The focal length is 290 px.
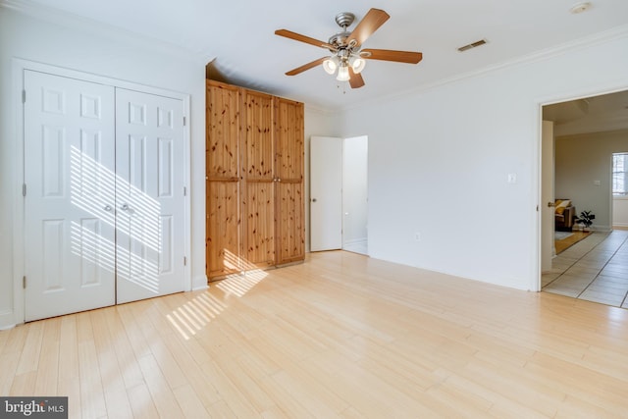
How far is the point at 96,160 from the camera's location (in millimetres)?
2746

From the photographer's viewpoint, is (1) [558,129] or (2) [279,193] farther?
(1) [558,129]

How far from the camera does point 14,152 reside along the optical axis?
240 centimetres

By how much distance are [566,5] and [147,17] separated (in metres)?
3.46

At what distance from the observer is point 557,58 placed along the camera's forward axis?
3066 mm

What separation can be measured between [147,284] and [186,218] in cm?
78

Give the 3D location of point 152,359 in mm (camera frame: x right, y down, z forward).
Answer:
(-1077, 1002, 1958)

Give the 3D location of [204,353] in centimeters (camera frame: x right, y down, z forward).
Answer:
(-76, 100, 204)

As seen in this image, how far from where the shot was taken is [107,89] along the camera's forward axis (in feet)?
9.11

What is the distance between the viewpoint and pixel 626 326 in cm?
245

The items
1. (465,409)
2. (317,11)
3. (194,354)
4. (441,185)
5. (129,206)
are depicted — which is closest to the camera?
(465,409)

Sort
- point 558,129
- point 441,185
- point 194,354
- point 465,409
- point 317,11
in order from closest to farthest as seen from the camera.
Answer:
point 465,409
point 194,354
point 317,11
point 441,185
point 558,129

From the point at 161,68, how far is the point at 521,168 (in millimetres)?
4112

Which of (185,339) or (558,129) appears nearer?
(185,339)

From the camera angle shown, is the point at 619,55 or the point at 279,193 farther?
the point at 279,193

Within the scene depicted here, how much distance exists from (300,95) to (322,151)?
1082mm

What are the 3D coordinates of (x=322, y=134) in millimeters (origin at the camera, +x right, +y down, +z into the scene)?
(160, -1430, 5625)

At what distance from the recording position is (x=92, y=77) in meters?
2.70

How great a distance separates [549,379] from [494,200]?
2.29 metres

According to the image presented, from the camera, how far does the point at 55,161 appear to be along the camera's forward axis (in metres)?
2.57

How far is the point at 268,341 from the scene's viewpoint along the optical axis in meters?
2.21

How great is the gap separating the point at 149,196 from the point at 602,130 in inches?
409

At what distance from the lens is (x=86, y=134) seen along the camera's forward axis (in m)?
2.69
